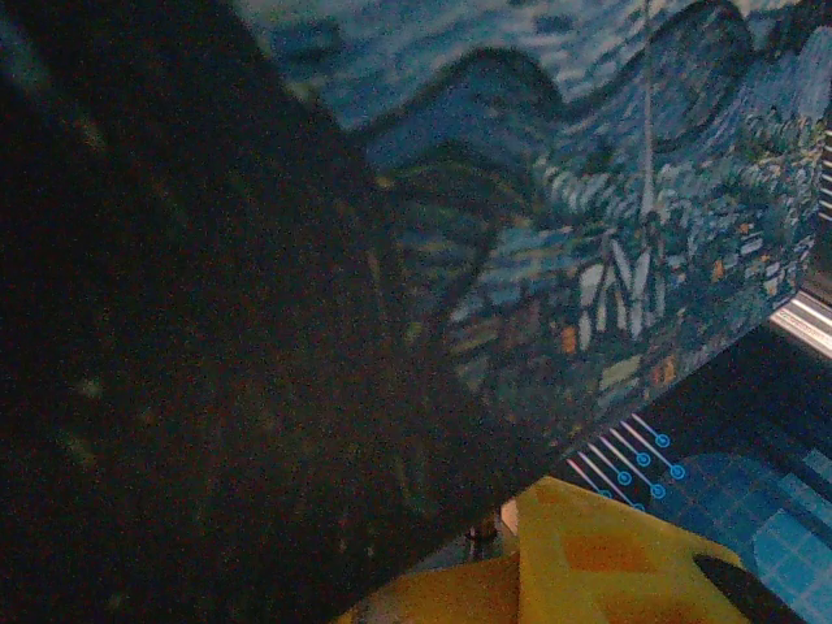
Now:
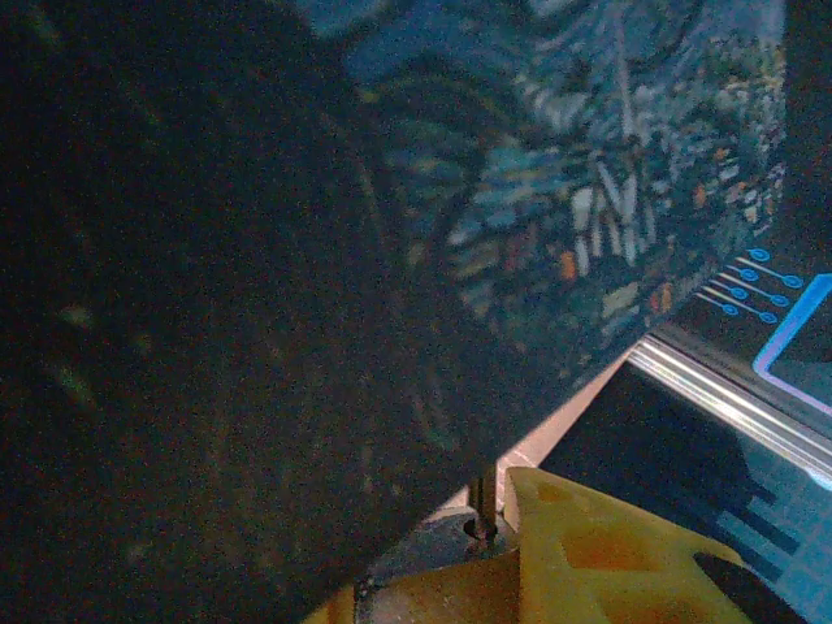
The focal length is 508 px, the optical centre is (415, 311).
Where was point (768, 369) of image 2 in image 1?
out of view
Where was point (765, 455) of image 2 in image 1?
out of view
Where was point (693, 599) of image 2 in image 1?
on the gripper
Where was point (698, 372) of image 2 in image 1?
[803, 301]
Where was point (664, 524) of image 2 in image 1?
on the gripper
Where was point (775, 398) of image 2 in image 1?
out of view
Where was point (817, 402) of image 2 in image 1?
out of view
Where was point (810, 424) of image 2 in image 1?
out of view
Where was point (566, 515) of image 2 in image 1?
on the gripper
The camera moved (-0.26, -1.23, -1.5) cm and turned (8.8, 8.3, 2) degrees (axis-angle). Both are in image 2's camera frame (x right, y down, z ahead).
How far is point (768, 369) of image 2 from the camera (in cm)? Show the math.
In image 1: out of view, so can't triangulate
Depth by eye ≈ 65.3 cm
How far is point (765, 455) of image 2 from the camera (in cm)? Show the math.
In image 1: out of view, so can't triangulate
Depth by eye ≈ 70.1 cm
